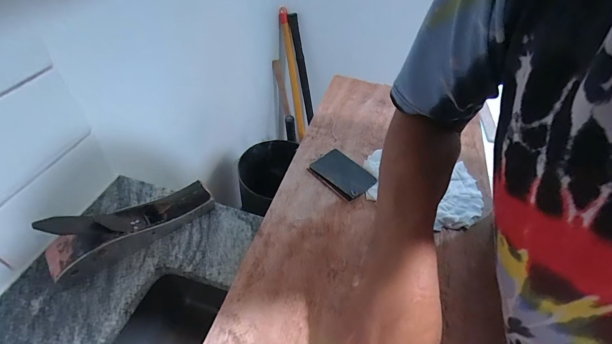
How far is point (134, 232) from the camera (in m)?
0.38
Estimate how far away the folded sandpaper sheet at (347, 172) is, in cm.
51.1
